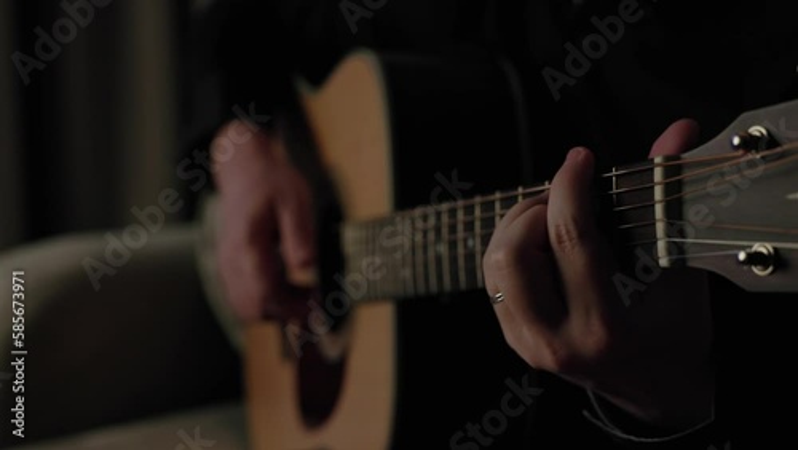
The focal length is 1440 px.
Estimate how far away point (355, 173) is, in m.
0.94
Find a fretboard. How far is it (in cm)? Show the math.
Position in the image: (458, 238)
Endpoints: (343, 273), (653, 190)
Span in the image = √((653 - 343)² + (273 - 190)²) = 321 px
Real span ≈ 18.4 cm
Depth = focal length · real span / span in the image = 1440 · 18.4 / 321 = 82.5 cm
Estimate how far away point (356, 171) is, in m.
0.94
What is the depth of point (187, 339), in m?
1.16
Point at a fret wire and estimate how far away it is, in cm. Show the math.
Position in the image: (478, 241)
Endpoints: (478, 197), (481, 286)
Span in the image = √((481 - 478)² + (286 - 197)²) = 89 px
Real span ≈ 4.8 cm
Depth = focal length · real span / span in the image = 1440 · 4.8 / 89 = 77.7 cm
